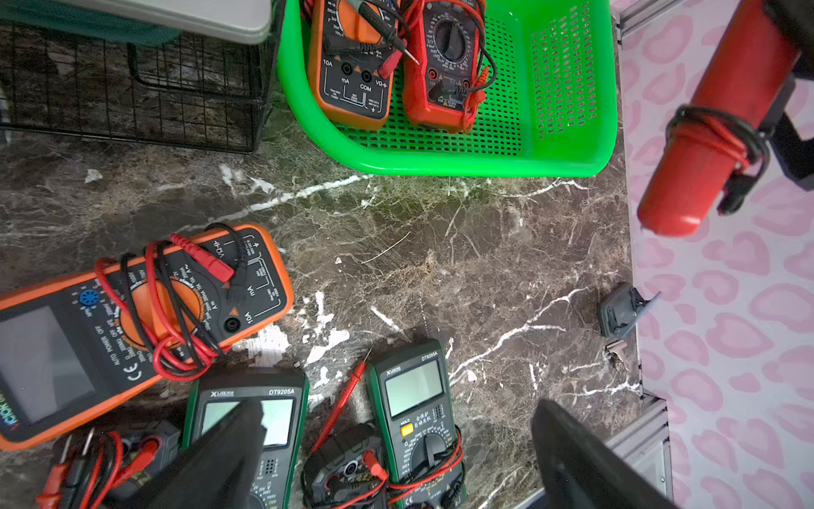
To crop this photo so the orange multimeter located at <74, 356> is cut out but the green-edged multimeter located at <272, 386> stays in, which side should be trimmed: left or right?
[A] right [B] left

[B]

Sweeping your eyes across the image from left to right, which do you reach first, the green-edged multimeter located at <272, 386> or the orange multimeter located at <74, 356>?
[A] the green-edged multimeter [B] the orange multimeter

[B]

